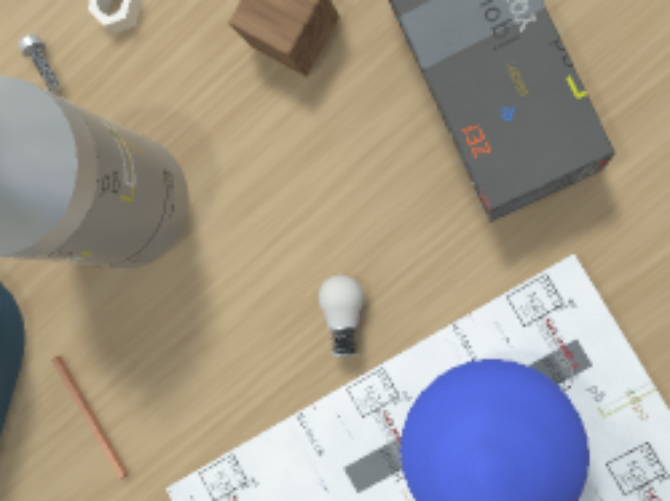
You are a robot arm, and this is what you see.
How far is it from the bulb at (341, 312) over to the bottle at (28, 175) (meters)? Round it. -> 0.13 meters
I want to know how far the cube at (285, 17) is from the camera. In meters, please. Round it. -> 0.31 meters
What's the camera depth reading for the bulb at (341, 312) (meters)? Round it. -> 0.31 meters
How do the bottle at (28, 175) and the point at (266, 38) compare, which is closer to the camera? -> the bottle at (28, 175)
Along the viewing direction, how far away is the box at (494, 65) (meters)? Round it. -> 0.29 meters
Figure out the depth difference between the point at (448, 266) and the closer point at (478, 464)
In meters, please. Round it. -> 0.09 meters
